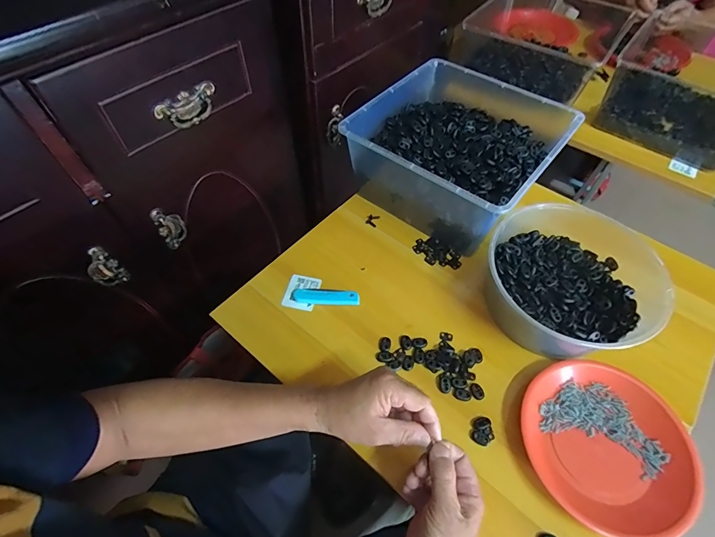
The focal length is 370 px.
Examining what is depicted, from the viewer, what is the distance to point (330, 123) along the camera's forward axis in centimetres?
70.2

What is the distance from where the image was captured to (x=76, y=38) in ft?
1.168

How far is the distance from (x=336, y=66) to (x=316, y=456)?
84.1 centimetres

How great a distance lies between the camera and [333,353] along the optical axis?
52.2cm

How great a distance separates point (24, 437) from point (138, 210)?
0.353m

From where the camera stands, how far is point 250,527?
446mm

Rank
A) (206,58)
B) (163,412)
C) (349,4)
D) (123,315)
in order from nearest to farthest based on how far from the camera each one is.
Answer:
(163,412)
(206,58)
(349,4)
(123,315)

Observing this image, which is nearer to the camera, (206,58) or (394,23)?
(206,58)

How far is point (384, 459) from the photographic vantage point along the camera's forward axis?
0.442 metres

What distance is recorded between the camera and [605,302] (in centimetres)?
52.6

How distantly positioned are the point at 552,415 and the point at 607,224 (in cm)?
29.3

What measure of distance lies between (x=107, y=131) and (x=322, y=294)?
13.52 inches

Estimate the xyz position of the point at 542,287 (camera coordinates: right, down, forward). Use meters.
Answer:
(0.258, 0.027, 0.519)

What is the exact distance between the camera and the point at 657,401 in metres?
0.462

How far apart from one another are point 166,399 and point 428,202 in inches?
18.27

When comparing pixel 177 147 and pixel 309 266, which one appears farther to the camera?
pixel 309 266

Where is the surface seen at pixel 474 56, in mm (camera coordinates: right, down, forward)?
(296, -536, 944)

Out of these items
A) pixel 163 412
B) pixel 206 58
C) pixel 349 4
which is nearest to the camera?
pixel 163 412

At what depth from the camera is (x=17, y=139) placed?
0.392m

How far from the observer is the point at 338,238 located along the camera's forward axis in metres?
0.632

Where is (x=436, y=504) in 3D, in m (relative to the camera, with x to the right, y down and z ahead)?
(0.074, 0.222, 0.345)

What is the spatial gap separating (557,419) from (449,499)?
212 mm
